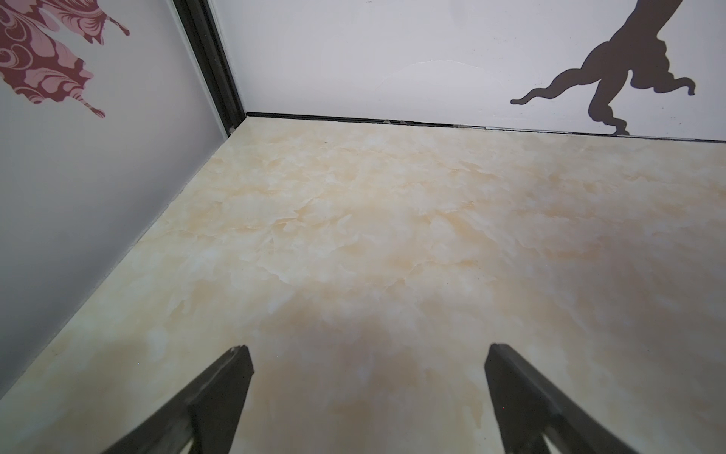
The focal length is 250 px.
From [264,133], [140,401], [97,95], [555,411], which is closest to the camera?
[555,411]

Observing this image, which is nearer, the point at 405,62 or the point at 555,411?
the point at 555,411

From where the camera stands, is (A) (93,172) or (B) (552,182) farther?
(B) (552,182)

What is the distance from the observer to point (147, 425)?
0.204 ft

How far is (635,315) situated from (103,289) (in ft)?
1.397

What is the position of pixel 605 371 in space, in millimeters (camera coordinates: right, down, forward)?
(163, 98, 172)

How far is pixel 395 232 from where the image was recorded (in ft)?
0.825

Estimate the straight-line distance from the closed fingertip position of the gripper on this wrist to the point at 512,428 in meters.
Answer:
0.049

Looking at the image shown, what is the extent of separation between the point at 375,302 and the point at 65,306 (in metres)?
0.293

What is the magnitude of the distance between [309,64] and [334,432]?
419 millimetres

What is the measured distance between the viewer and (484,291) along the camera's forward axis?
211mm

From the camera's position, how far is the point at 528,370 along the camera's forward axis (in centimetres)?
8.2

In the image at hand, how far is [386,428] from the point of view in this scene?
151 mm

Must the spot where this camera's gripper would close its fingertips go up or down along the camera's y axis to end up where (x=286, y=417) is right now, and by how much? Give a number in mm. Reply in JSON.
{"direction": "down", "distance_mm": 63}

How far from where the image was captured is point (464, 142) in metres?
0.364

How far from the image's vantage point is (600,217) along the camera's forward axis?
26.9 cm

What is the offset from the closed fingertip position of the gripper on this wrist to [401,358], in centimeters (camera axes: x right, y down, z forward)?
(2.5, 4.1, 8.1)

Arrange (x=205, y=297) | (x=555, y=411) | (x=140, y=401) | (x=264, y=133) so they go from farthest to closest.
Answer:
(x=264, y=133) > (x=205, y=297) > (x=140, y=401) > (x=555, y=411)

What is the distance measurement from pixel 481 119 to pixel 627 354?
343 mm

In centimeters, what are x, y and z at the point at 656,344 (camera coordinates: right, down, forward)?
(21.2, 8.6, 18.5)

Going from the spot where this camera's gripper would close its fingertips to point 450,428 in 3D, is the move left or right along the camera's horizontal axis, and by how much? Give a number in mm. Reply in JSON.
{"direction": "right", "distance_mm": 51}

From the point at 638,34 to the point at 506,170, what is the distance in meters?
0.257

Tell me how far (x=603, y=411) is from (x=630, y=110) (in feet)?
1.472

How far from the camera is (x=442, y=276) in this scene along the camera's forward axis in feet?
0.721

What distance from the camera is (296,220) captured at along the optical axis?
262mm

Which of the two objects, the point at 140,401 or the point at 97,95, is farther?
the point at 97,95

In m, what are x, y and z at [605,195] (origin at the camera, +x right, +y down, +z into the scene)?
(0.276, -0.024, 0.292)
